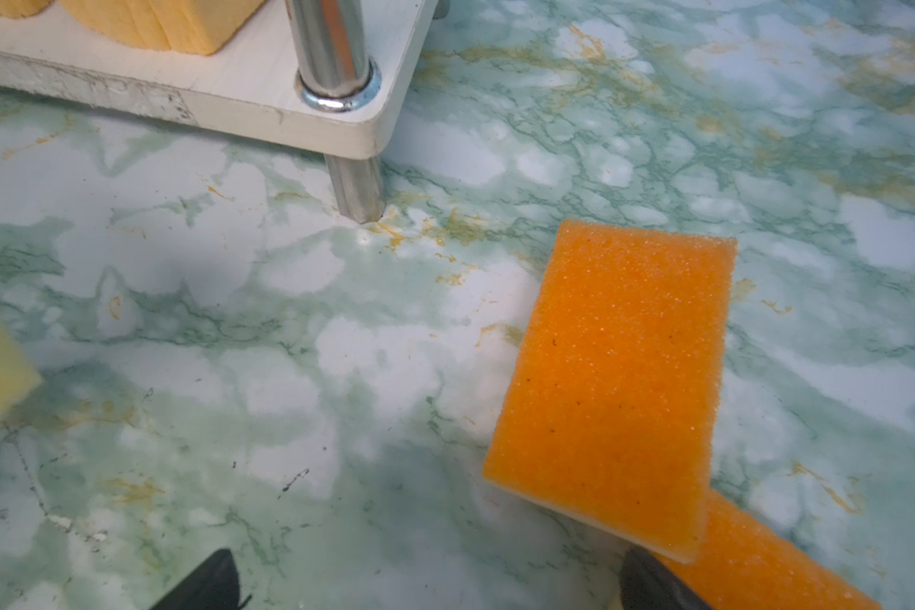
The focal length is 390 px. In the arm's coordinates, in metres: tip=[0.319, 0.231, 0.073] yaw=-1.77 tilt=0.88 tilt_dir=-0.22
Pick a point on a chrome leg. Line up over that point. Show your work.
Chrome leg: pixel (356, 175)
Where the gripper would land: (421, 553)
Gap right in the picture ≈ -0.029 m
Gap up in the picture ≈ 0.143 m
Picture right, in the arm's axes = (cos(yaw), sin(yaw)) = (cos(-1.77), sin(-1.77)) = (-0.198, -0.980)
Picture up, in the arm's axes = (-sin(yaw), cos(yaw)) = (0.980, -0.198)
Move = gap right · picture right + gap up · picture up = -0.029 · (-0.198, -0.980) + 0.143 · (0.980, -0.198) = (0.146, 0.000) m
Goal = tip + move = (0.319, 0.231) + (0.146, 0.000) = (0.465, 0.231) m
Length of the move = √(0.146² + 0.000²) = 0.146 m
Already lined up (within 0.02 m)? 0.146 ≥ 0.02, so no
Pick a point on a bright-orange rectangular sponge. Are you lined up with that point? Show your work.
Bright-orange rectangular sponge: pixel (607, 418)
Where the gripper would land: (421, 553)
Gap right in the picture ≈ 0.065 m
Gap up in the picture ≈ 0.041 m
Picture right, in the arm's axes = (cos(yaw), sin(yaw)) = (cos(-1.77), sin(-1.77)) = (-0.198, -0.980)
Picture up, in the arm's axes = (-sin(yaw), cos(yaw)) = (0.980, -0.198)
Move = gap right · picture right + gap up · picture up = 0.065 · (-0.198, -0.980) + 0.041 · (0.980, -0.198) = (0.027, -0.072) m
Goal = tip + move = (0.319, 0.231) + (0.027, -0.072) = (0.346, 0.159) m
Length of the move = √(0.027² + (-0.072)²) = 0.077 m
Lined up (within 0.02 m)? 0.077 ≥ 0.02, so no
